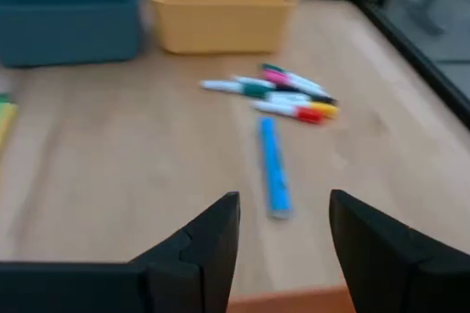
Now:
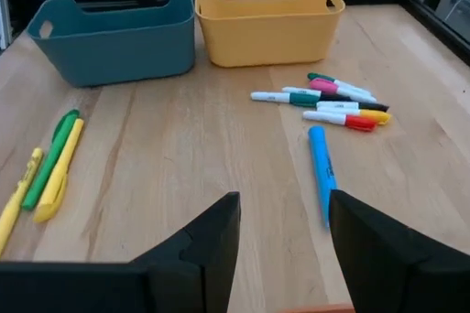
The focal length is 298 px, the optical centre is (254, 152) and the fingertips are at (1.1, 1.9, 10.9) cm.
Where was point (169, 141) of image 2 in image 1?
[114, 130]
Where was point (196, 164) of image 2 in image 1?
[143, 154]
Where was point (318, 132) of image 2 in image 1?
[268, 123]
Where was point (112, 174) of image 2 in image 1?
[47, 165]
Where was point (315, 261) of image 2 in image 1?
[262, 249]
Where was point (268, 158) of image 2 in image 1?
[218, 149]
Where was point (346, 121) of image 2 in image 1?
[296, 113]
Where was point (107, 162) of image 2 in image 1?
[42, 152]
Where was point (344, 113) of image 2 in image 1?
[294, 105]
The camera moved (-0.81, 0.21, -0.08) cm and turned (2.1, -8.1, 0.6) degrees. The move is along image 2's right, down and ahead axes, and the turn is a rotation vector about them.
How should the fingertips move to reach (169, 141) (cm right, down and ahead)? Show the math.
Match in image 1: (114, 130)
Lens distortion: small
Without the rotation = (114, 130) rotated by (-2.1, 8.1, -0.6) degrees = (163, 143)
Parallax in x = 163 − 169 = -6 px, too small to triangulate
Estimated depth ≈ 33.8 cm
Right of the camera = (x − centre x) × depth / focal length = (169 − 254) × 33.8 / 298 = -9.6 cm
Down from the camera = (y − centre y) × depth / focal length = (141 − 152) × 33.8 / 298 = -1.2 cm
Offset = (right, down, depth) − fingertips = (-9.6, -1.2, 33.8) − (1.1, 1.9, 10.9) = (-10.7, -3.1, 22.9) cm
Between the fingers? no
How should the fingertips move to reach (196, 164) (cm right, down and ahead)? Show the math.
Match in image 1: (143, 154)
Lens distortion: small
Without the rotation = (143, 154) rotated by (-2.1, 8.1, -0.6) degrees = (189, 166)
Parallax in x = 189 − 196 = -7 px, too small to triangulate
Estimated depth ≈ 31.4 cm
Right of the camera = (x − centre x) × depth / focal length = (196 − 254) × 31.4 / 298 = -6.1 cm
Down from the camera = (y − centre y) × depth / focal length = (164 − 152) × 31.4 / 298 = 1.3 cm
Offset = (right, down, depth) − fingertips = (-6.1, 1.3, 31.4) − (1.1, 1.9, 10.9) = (-7.2, -0.6, 20.5) cm
Between the fingers? no
